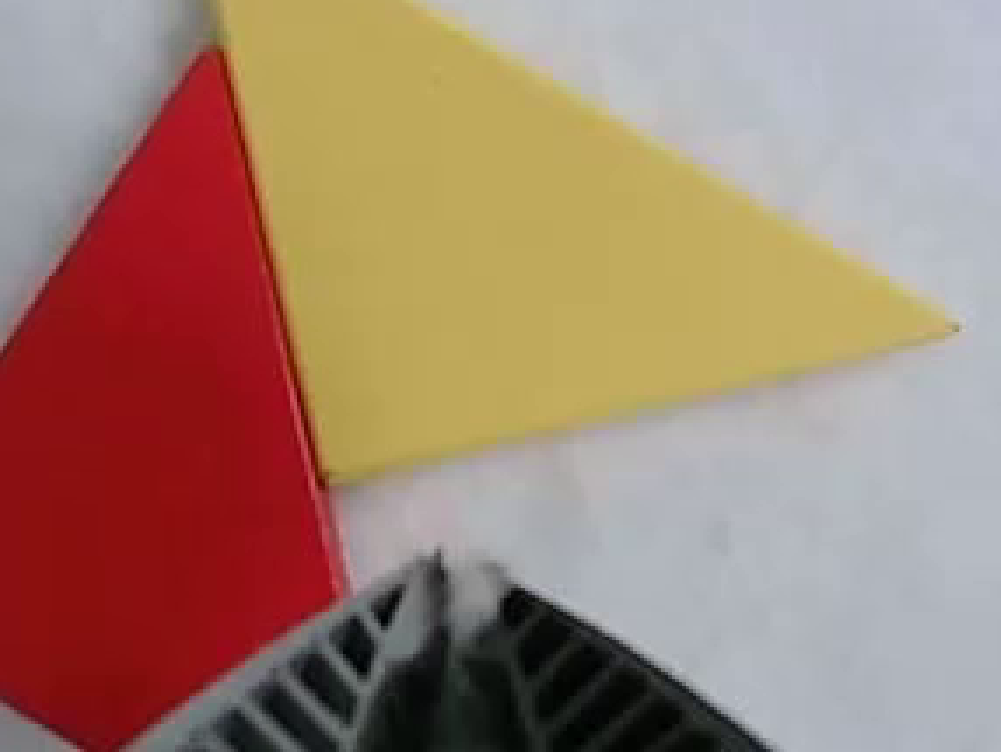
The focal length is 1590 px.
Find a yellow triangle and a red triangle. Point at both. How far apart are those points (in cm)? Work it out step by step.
Yellow triangle: at (502, 264), depth ≈ 15.5 cm
Red triangle: at (113, 526), depth ≈ 15.3 cm
Gap in the image plane ≈ 4.5 cm
Depth gap = 15.5 − 15.3 = 0.2 cm
Total distance = √(gap in the image plane² + depth gap²) = √(4.5² + 0.2²) = 4.5 cm
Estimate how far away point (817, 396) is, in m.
0.161
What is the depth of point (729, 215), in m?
0.156
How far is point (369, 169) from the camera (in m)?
0.155
